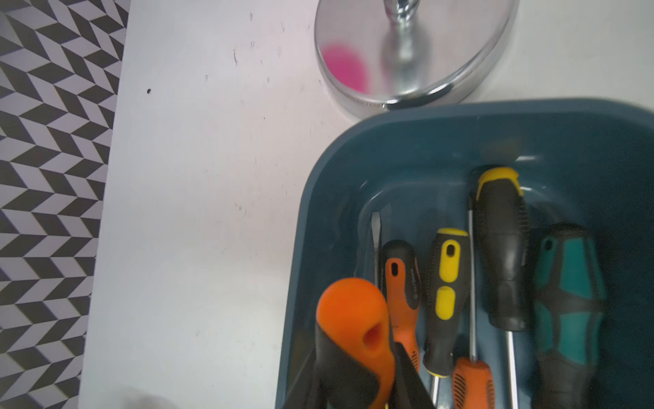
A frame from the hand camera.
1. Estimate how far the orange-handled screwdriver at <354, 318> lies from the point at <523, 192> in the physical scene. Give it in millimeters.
about 126 mm
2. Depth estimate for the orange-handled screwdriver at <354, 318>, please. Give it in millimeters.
about 66 mm
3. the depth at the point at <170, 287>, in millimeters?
about 249 mm
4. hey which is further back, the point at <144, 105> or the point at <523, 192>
the point at <144, 105>
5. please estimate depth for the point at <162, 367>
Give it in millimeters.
about 240 mm
